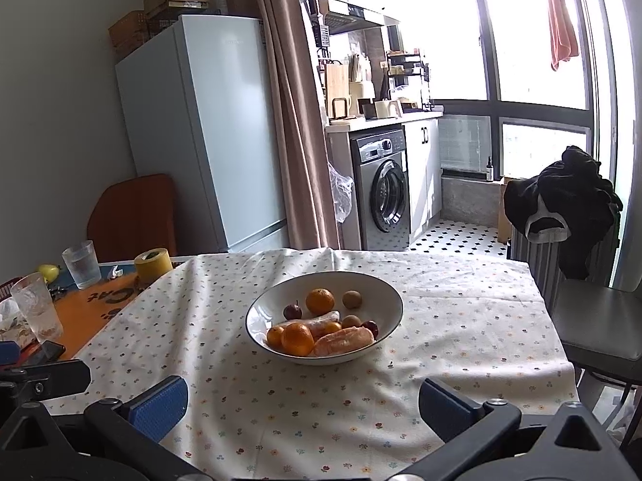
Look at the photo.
Question: Left or right: which way does the yellow tape roll @ column 152, row 265 travel to reach the peeled citrus @ column 297, row 341 in this shot?
Answer: right

Question: In terms of width, is the peeled citrus @ column 297, row 341 smaller than 90 mm? (yes/no)
Answer: yes

Question: Across the image, toward the yellow tape roll @ column 152, row 265, which way does the white bowl @ column 381, row 306 need to go? Left or right?
Answer: left

Question: To be placed on the yellow tape roll @ column 152, row 265, does the peeled citrus @ column 297, row 341 have to go down or up in the frame?
Answer: up

Question: With the camera as the reference point, is the white bowl @ column 381, row 306 closer or farther than the yellow tape roll @ column 152, row 265?
Answer: closer

Question: Compared with the yellow tape roll @ column 152, row 265, is the peeled citrus @ column 297, row 341 farther from the camera or closer to it?
Answer: closer

